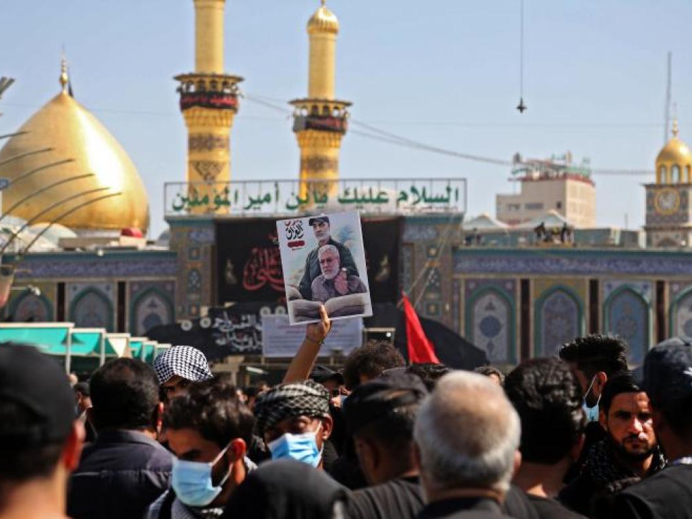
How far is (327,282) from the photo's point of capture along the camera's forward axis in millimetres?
9187

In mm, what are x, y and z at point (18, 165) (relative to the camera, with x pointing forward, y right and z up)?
(56470, -9575, 2748)

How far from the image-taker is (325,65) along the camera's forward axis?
51.9 m

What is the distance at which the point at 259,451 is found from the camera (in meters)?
6.72

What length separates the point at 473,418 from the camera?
12.2ft

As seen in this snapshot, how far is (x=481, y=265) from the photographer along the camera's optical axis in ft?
155

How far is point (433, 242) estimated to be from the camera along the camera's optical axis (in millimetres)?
47086

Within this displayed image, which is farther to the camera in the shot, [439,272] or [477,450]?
[439,272]

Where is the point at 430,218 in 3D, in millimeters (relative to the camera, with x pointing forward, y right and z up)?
(47179, 2053, 1010)

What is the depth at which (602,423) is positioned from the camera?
634 centimetres

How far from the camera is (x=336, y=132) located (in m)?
50.9

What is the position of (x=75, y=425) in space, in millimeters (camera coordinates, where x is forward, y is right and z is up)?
(3503, -490, -301)

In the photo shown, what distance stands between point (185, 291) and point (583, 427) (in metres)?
43.7

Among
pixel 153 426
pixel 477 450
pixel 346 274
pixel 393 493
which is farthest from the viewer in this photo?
pixel 346 274

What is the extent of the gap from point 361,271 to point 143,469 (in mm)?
3627

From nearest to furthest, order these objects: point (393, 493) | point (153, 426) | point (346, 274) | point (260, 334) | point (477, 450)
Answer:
point (477, 450) < point (393, 493) < point (153, 426) < point (346, 274) < point (260, 334)

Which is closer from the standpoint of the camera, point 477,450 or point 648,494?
point 477,450

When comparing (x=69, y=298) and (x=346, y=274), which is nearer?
(x=346, y=274)

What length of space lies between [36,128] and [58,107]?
1.06 meters

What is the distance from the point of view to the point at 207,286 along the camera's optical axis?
47.9 m

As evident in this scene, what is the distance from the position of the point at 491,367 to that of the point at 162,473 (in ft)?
10.5

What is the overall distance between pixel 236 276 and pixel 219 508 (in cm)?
4190

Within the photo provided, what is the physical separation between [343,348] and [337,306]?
34915mm
